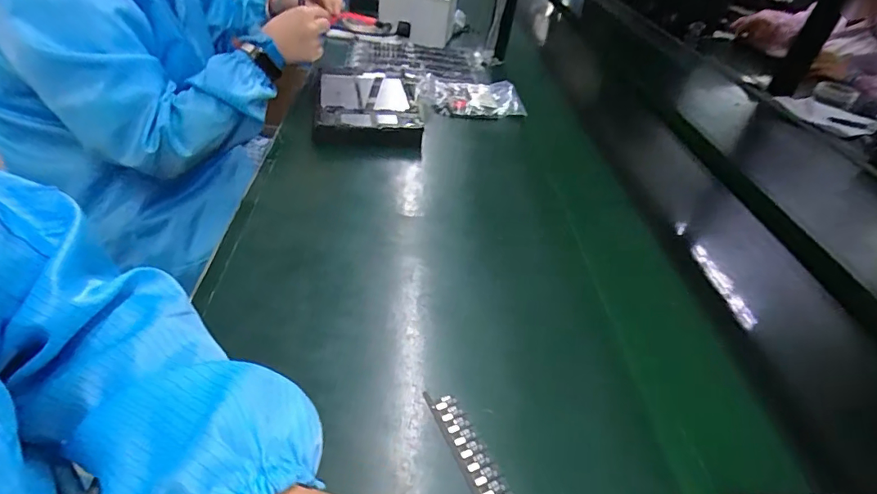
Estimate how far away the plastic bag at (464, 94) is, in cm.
88.6
